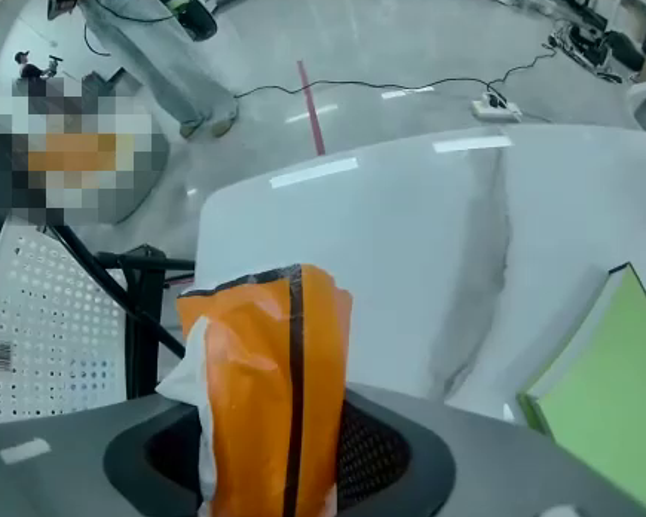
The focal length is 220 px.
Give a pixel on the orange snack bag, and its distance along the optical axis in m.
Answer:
(266,403), 0.062 m

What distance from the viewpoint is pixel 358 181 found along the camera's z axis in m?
0.23

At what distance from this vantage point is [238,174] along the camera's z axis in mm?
889

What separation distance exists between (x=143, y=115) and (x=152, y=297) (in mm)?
1408

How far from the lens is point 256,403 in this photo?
0.06 metres

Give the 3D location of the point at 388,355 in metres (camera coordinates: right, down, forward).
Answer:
(0.054, 0.077, 0.172)

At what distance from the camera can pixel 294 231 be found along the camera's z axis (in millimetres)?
224

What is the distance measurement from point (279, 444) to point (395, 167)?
243mm

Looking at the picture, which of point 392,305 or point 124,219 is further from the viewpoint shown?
point 124,219

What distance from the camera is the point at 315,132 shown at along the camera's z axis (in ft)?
2.83

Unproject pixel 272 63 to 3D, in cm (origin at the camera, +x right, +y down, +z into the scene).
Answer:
(-27.0, -128.2, 118.4)

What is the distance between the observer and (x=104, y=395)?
183 millimetres

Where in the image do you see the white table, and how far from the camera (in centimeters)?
(398,225), 20.5 centimeters

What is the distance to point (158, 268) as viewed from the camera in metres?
0.32

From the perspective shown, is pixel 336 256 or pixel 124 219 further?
pixel 124 219

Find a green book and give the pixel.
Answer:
(614,403)

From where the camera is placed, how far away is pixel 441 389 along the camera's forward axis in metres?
0.15

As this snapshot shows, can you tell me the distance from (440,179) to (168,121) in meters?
1.91

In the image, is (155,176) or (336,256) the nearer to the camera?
(336,256)

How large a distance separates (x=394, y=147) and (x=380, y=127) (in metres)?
0.70
